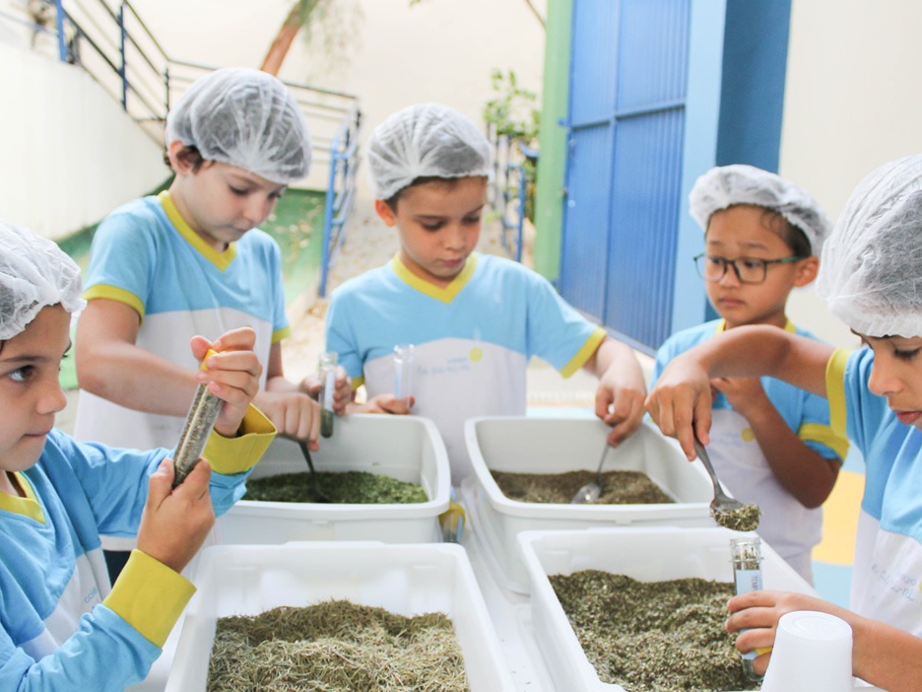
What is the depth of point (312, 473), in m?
1.199
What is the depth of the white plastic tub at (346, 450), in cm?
99.1
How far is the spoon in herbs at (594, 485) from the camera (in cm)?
121.2
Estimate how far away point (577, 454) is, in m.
1.226
